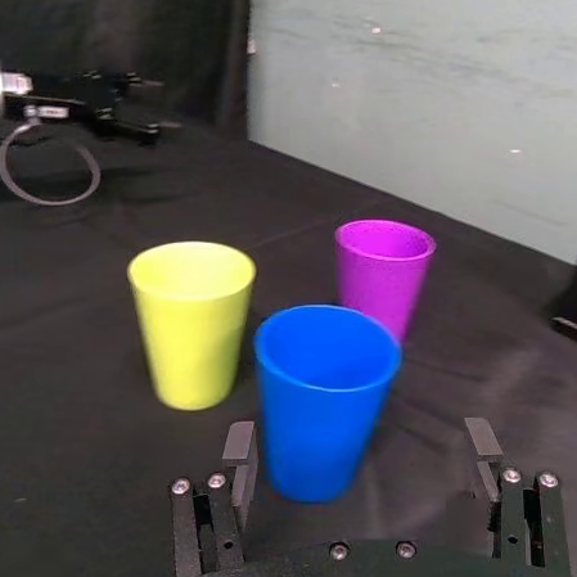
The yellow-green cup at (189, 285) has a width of 2.1 in.
